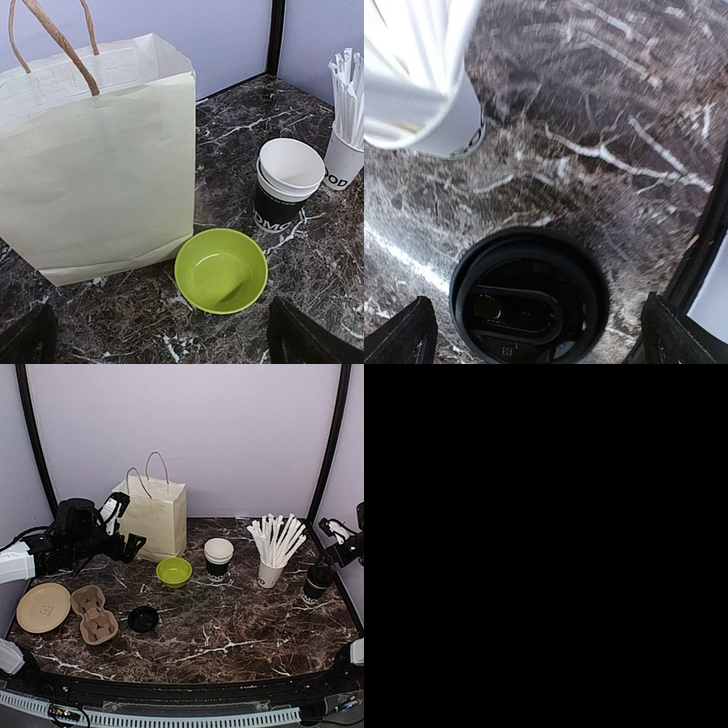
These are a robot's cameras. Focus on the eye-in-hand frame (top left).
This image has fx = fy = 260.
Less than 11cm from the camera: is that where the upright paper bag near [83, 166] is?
Nope.
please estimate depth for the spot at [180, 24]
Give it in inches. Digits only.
19.8
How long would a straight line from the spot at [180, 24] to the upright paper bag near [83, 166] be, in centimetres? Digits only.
46.4
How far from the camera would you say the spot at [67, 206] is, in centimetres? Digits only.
21.4
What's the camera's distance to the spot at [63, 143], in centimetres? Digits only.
16.8
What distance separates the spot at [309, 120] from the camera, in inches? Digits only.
22.8
